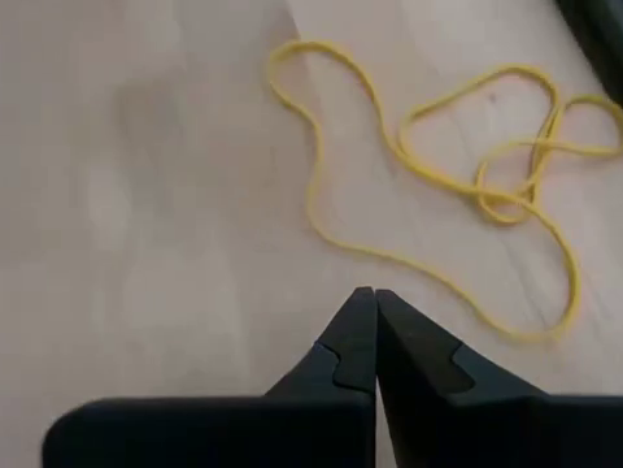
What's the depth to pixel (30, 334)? Depth: 14.5 centimeters.
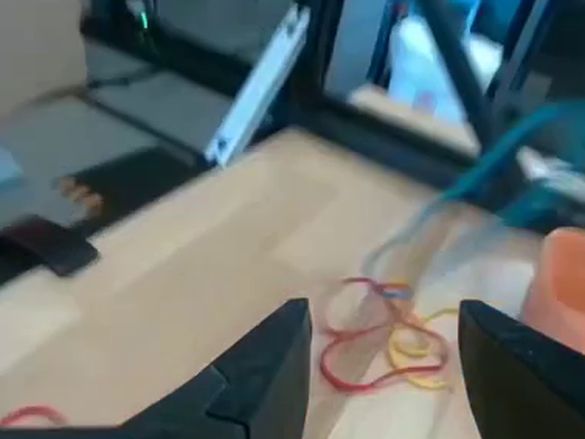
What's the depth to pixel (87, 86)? Depth: 244.0 centimeters.
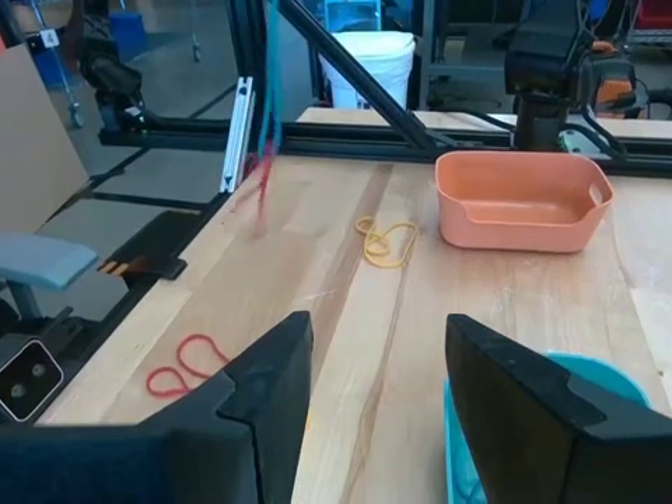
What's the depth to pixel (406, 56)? Depth: 213.5 centimeters.
